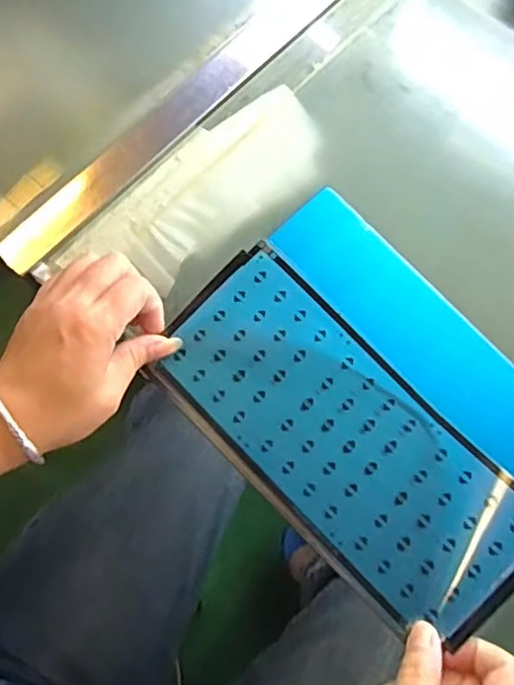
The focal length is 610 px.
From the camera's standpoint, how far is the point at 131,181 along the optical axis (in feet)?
1.371

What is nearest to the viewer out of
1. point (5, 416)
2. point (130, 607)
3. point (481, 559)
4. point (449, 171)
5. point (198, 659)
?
point (5, 416)

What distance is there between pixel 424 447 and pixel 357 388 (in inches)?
2.16

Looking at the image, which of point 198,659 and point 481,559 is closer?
point 481,559

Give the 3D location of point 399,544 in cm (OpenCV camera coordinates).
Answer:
(8.6, 12.1, 39.3)

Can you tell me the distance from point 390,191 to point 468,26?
160 mm

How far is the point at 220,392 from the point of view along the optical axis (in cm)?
39.8

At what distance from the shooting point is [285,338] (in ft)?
1.305

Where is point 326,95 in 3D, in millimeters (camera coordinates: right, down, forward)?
(53, -186, 442)

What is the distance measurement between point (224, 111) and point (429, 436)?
26.7cm

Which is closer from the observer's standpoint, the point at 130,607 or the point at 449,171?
the point at 449,171

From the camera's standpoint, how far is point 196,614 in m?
1.070

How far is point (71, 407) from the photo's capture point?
336mm

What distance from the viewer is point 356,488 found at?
396 mm

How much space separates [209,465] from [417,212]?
0.290 m

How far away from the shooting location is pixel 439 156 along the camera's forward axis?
0.427 metres

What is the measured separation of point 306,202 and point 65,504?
1.068 ft

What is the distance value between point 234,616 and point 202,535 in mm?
613

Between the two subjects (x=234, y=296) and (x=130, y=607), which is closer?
(x=234, y=296)

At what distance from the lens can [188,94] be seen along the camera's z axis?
43.1cm

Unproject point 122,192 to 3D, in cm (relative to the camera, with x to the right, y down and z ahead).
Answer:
(-9.5, -10.6, 41.6)

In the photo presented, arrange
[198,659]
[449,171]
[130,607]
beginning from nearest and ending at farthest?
[449,171]
[130,607]
[198,659]

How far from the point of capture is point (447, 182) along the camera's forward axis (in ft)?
1.384
